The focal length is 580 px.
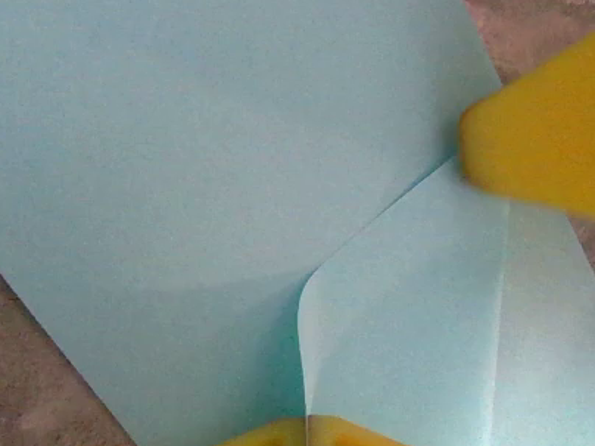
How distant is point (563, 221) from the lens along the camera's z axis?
0.130 meters

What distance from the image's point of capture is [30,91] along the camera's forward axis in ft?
0.257

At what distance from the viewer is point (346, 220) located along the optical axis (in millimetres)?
102

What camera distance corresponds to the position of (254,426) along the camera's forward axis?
92mm

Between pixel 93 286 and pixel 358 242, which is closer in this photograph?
pixel 93 286

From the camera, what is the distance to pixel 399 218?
108 millimetres

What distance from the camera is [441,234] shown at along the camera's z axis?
0.368 ft

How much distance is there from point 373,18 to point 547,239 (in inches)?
2.42

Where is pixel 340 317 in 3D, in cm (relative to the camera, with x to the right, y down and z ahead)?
(0.8, 1.6, 10.0)

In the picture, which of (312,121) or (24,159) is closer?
(24,159)

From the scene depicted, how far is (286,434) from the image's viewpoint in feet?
0.271

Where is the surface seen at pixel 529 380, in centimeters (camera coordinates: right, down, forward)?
(4.9, 3.4, 12.2)

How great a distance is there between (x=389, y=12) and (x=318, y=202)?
0.040m

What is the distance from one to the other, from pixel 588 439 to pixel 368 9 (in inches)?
4.19

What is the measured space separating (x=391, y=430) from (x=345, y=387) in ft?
0.045

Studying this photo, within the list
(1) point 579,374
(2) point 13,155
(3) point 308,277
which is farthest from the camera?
(1) point 579,374

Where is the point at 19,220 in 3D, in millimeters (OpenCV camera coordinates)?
(-37, 0, 77)

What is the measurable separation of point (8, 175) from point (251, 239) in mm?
36

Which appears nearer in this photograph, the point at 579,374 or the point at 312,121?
the point at 312,121

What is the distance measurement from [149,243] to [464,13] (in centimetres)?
7.9

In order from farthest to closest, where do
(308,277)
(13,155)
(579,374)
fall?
1. (579,374)
2. (308,277)
3. (13,155)

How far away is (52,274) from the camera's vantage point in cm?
7.9

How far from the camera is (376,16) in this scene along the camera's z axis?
107mm
